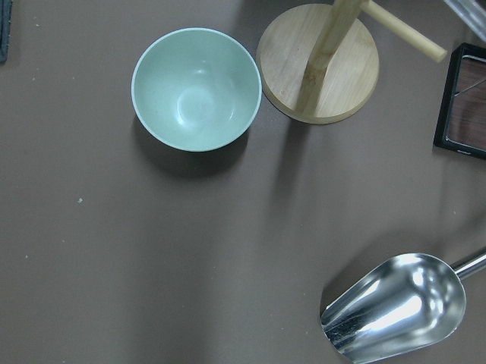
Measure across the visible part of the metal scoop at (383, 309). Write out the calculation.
Actual size ≈ 14.9 cm
Edge pixels: (323, 328), (462, 285)
Apparent size = √((462 - 323)² + (328 - 285)²) = 145 px
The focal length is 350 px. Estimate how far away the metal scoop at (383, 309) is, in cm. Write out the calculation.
Depth = focal length × actual size / apparent size = 350 × 14.9 / 145 = 36.0 cm
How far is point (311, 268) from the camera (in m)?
0.400
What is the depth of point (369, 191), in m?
0.414
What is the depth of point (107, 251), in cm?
39.3
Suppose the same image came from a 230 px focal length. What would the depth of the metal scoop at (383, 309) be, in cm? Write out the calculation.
Depth = focal length × actual size / apparent size = 230 × 14.9 / 145 = 23.6 cm
